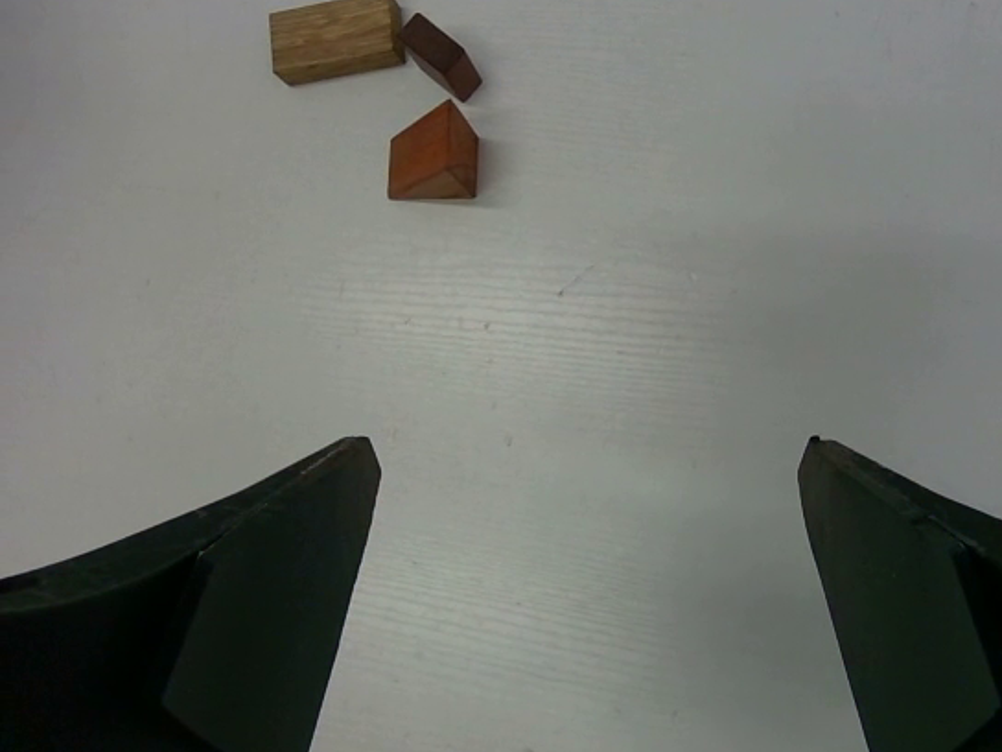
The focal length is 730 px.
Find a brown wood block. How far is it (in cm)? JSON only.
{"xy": [337, 37], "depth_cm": 32.6}
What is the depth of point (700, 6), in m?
0.322
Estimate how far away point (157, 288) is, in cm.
34.2
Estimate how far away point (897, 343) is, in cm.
29.7
